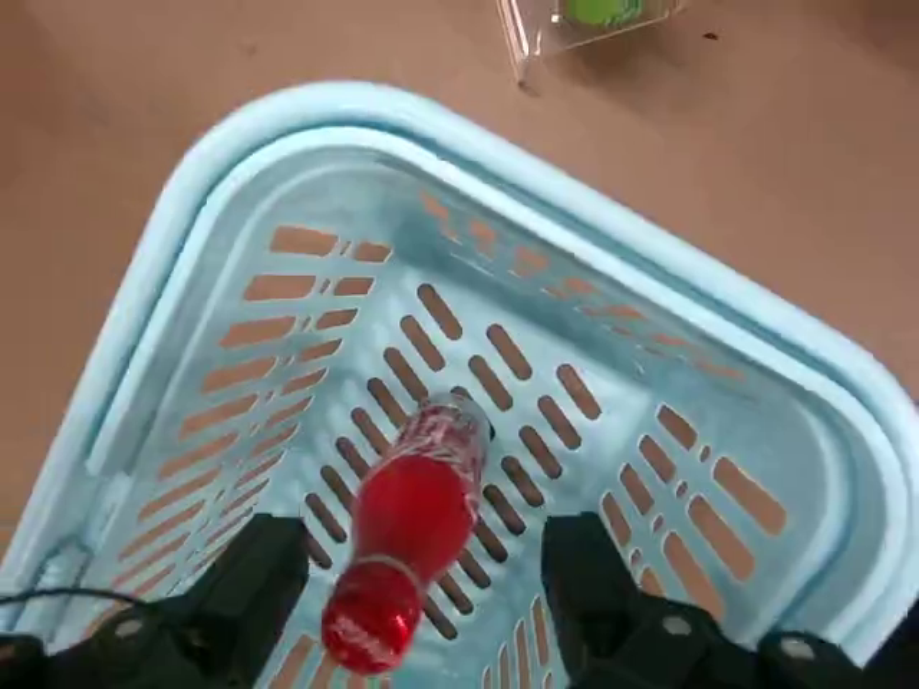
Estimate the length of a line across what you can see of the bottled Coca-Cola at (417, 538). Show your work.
True size ≈ 4.6 cm
Endpoints: (353, 503), (456, 560)
Size in the image = √((456 − 353)² + (560 − 503)²) = 118 px
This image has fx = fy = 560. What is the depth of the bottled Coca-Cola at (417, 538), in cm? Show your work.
Distance from the camera = focal length × true size / size in the image = 560 × 4.6 / 118 = 21.8 cm
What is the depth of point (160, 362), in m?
0.17
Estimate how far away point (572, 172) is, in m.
0.31
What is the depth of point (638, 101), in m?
0.30
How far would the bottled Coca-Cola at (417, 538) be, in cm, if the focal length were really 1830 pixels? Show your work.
Distance from the camera = focal length × true size / size in the image = 1830 × 4.6 / 118 = 71.3 cm
